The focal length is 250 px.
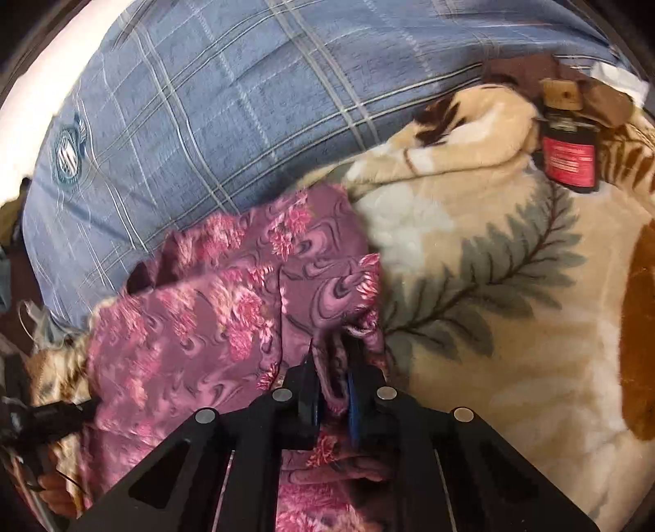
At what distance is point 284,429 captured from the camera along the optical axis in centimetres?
7.0

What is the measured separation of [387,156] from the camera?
0.526 ft

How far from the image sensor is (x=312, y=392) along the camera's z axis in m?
0.081

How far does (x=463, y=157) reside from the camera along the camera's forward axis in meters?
0.134

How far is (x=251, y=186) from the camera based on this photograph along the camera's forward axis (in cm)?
21.7

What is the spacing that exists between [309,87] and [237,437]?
0.237m

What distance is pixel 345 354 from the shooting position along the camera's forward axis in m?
0.103

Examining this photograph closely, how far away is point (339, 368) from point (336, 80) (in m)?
0.215

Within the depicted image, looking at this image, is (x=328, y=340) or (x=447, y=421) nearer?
(x=447, y=421)

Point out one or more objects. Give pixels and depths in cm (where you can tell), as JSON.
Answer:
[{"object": "red label", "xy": [569, 156]}, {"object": "blue plaid pillow", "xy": [205, 102], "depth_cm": 17.3}, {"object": "cream blanket", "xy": [512, 307]}]

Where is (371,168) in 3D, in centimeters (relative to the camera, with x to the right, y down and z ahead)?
(2.9, -7.7, 16.3)

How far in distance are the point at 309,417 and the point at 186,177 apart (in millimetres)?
249

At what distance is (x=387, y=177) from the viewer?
0.522 ft

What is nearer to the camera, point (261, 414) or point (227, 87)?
point (261, 414)

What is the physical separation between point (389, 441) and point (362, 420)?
1.2 centimetres

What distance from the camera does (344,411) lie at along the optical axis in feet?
0.281

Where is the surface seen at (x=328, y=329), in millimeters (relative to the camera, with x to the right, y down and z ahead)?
(-1, 24, 116)
